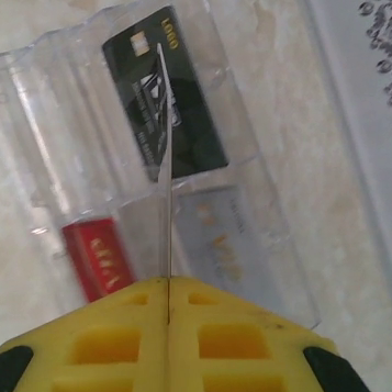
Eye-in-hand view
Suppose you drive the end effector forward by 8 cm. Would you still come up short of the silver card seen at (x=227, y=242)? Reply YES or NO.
YES
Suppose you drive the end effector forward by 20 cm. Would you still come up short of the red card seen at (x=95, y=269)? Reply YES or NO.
NO
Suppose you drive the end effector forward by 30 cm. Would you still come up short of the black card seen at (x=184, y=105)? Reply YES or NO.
NO
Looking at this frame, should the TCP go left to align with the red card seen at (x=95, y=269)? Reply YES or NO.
YES
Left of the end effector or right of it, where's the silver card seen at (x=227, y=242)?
right
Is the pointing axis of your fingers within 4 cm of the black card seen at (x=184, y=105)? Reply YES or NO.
YES
